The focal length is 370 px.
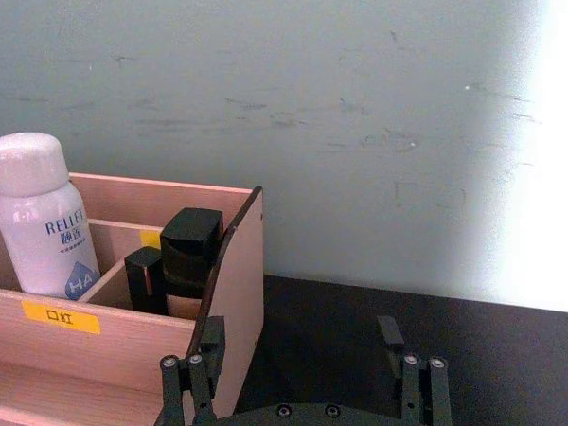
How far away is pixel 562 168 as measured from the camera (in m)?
0.329

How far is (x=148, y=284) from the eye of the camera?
0.725 feet

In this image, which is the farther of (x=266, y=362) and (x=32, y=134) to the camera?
(x=266, y=362)

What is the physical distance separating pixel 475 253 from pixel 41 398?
38.2 cm

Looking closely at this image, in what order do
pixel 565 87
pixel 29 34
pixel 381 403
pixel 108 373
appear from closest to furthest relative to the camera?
pixel 108 373, pixel 381 403, pixel 565 87, pixel 29 34

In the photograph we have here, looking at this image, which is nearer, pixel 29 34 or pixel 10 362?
pixel 10 362

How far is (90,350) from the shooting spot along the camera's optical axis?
22.1 centimetres

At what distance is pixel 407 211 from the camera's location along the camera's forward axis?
0.372 metres

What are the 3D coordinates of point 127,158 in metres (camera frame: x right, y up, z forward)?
(-0.170, 0.059, 0.401)

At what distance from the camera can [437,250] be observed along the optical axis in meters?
0.384

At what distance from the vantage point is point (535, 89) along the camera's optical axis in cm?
30.6

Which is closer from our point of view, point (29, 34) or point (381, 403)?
point (381, 403)

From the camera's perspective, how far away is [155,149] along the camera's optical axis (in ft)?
1.280

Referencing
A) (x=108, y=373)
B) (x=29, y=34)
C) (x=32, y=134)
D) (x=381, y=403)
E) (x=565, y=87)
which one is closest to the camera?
(x=32, y=134)

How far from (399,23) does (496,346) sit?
29.0 cm

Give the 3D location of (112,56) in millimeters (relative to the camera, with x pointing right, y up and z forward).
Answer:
(-166, 151, 355)

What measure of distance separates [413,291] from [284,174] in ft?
0.630

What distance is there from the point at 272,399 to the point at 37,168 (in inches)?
8.64

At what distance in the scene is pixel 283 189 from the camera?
15.16 inches

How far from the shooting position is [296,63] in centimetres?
32.9

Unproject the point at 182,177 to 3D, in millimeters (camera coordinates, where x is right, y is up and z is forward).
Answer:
(-109, 38, 399)

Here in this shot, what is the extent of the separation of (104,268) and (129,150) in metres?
0.167

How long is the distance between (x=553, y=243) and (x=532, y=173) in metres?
0.079
